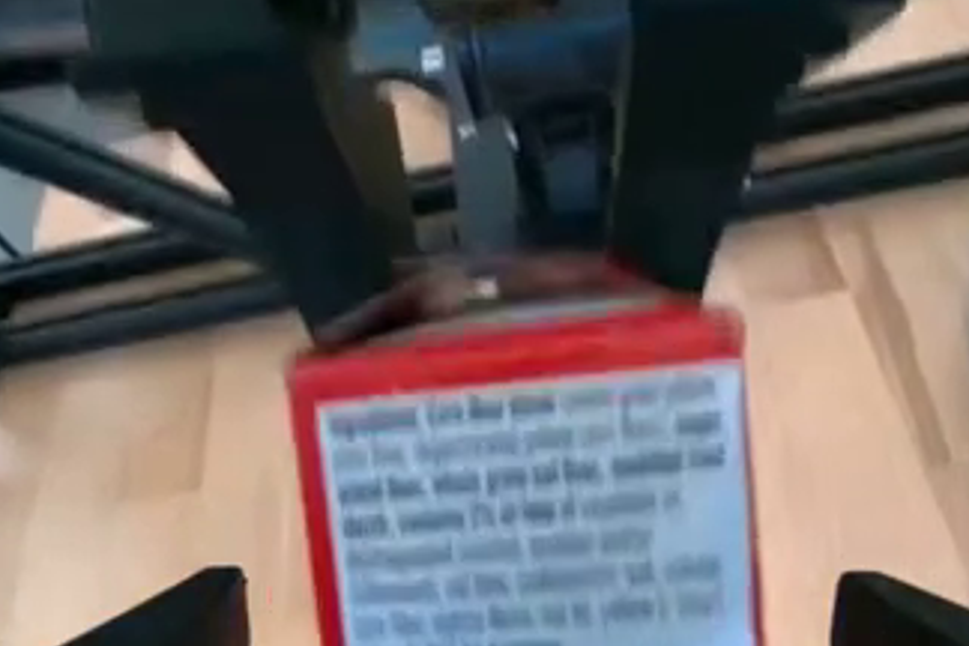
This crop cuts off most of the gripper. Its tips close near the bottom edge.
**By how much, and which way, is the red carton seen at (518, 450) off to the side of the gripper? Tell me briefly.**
Around 6 millimetres to the left.

